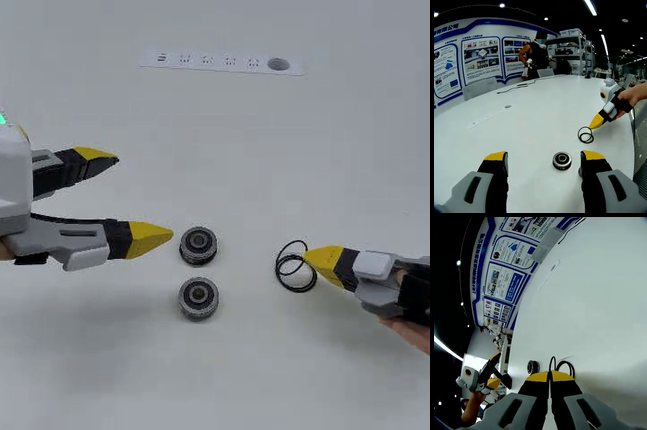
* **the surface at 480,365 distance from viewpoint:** 11 ft
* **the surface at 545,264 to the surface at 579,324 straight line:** 2 ft
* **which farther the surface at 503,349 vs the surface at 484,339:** The surface at 484,339
